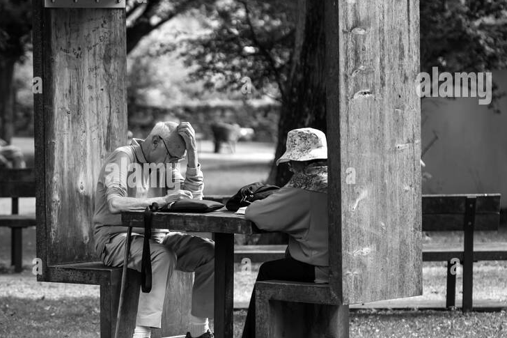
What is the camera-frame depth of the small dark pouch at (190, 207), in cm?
780.1
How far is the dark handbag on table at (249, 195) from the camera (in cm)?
780.9
